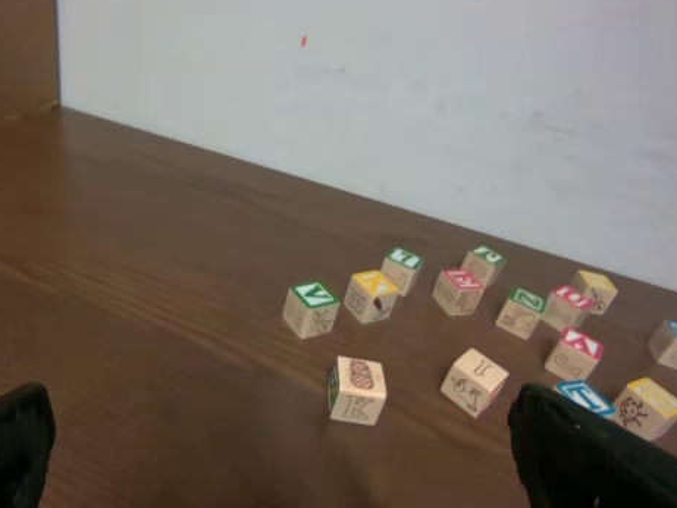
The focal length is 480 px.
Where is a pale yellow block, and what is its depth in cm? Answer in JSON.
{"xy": [592, 285], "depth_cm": 46.6}
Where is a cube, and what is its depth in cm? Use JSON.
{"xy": [475, 381], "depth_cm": 31.9}
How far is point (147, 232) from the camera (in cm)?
45.9
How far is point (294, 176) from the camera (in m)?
0.638
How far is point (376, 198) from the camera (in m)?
0.624
